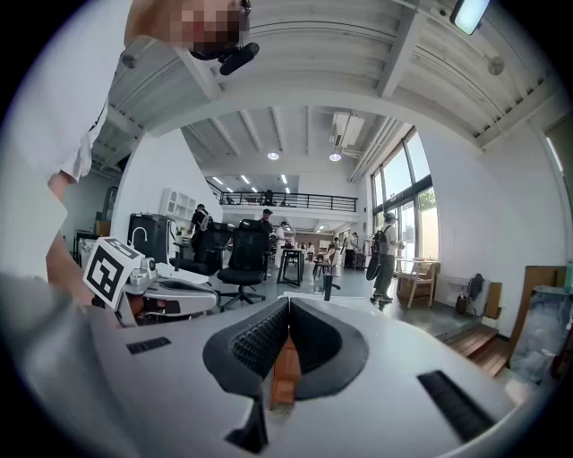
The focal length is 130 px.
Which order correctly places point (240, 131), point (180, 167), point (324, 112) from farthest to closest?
point (240, 131)
point (324, 112)
point (180, 167)

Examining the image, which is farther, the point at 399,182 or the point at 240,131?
the point at 240,131

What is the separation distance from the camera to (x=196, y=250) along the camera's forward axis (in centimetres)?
167.6

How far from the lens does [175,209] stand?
2686 mm

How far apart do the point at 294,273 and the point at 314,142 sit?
217.97 inches

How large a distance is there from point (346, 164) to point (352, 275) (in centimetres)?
555.2

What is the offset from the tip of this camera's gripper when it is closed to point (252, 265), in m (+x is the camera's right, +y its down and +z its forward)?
(-0.473, 0.355, 1.572)

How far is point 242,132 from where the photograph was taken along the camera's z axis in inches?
196.96

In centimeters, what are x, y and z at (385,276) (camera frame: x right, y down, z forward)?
(157.5, 71.0, 189.0)

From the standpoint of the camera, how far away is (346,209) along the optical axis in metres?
6.229

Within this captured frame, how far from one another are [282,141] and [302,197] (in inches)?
107.78

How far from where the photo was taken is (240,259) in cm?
166.6

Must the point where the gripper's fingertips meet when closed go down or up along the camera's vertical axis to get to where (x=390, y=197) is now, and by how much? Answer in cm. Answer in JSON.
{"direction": "up", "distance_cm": 126.2}

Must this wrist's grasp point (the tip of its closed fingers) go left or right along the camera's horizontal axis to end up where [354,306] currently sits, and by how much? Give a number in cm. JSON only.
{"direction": "right", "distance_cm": 41.2}

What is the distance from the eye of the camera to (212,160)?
254.69 inches

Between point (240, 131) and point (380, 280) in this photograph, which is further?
point (240, 131)

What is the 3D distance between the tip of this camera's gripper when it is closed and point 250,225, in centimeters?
176.5

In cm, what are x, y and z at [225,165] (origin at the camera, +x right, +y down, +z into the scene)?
(-348.5, -373.1, 646.9)

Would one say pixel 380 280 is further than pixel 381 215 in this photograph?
No

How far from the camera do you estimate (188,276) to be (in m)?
0.886

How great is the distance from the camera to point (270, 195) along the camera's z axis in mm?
6300

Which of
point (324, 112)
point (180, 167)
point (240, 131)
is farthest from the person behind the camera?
point (240, 131)

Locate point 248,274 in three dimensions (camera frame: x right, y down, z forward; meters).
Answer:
(-0.453, 0.450, 1.426)

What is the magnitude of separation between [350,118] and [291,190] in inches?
179.06

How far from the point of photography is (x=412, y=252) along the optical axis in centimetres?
269.0

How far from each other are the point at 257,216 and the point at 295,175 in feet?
9.933

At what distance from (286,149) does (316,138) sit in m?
1.624
